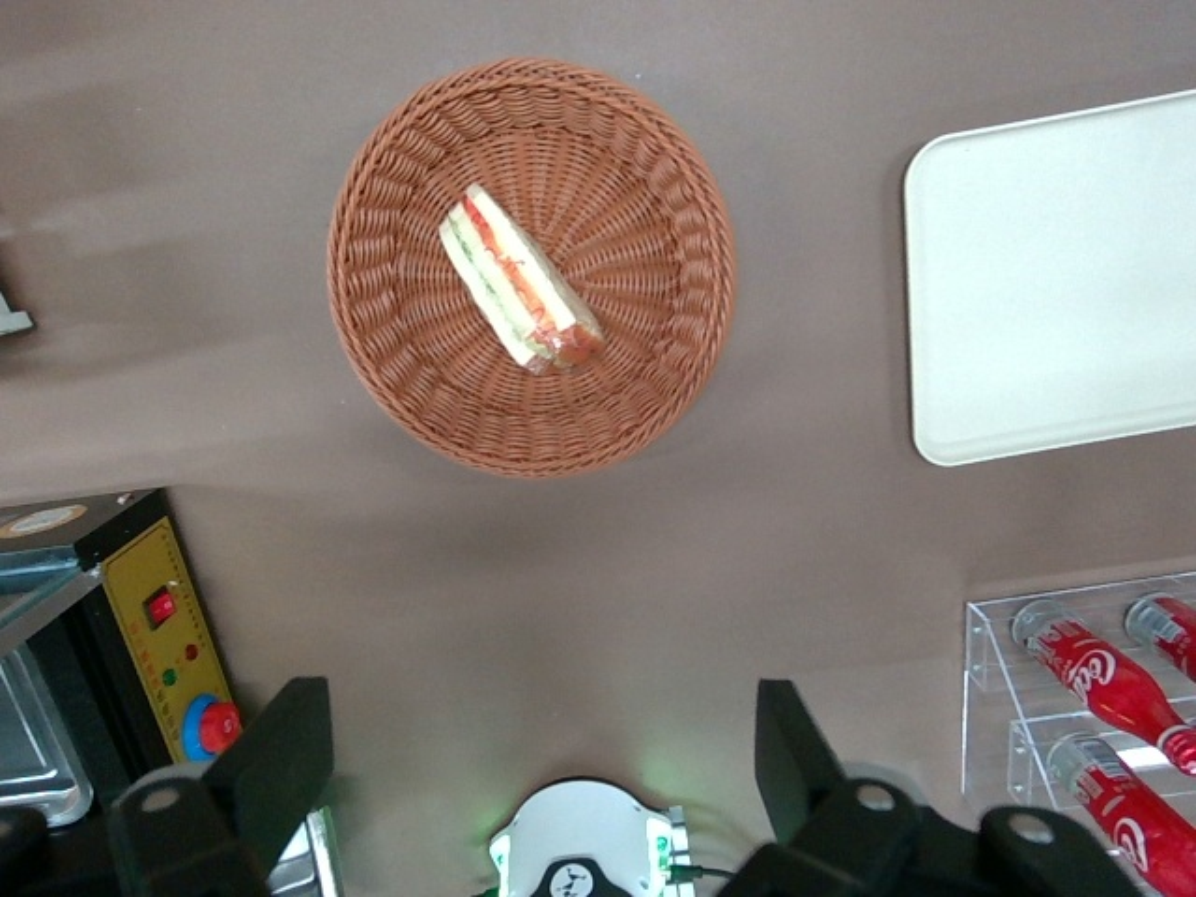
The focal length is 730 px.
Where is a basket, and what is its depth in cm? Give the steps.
Position in the image: (402, 365)
Edge pixels: (348, 176), (716, 360)
Apparent size = √((716 - 348)² + (360 - 176)²) = 411 px
Actual size ≈ 28.8 cm
Depth = focal length · actual size / apparent size = 730 · 28.8 / 411 = 51.2 cm
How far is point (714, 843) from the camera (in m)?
0.762
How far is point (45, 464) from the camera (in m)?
0.612
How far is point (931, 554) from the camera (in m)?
0.658
